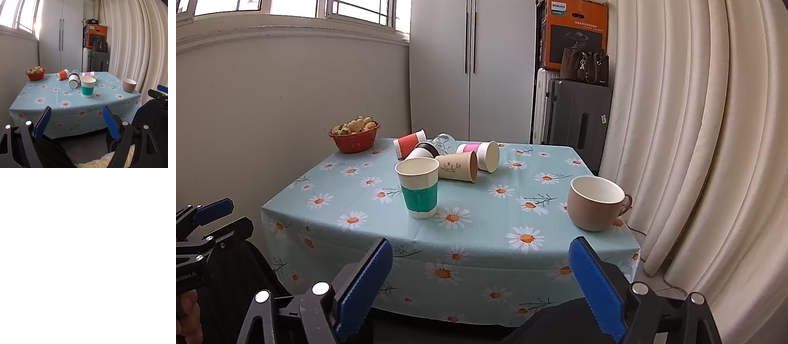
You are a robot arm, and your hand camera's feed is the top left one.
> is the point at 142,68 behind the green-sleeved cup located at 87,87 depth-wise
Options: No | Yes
Yes
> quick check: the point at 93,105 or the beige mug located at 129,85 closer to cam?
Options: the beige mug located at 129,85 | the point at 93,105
the point at 93,105
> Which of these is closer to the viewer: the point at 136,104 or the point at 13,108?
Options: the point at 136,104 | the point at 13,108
the point at 13,108
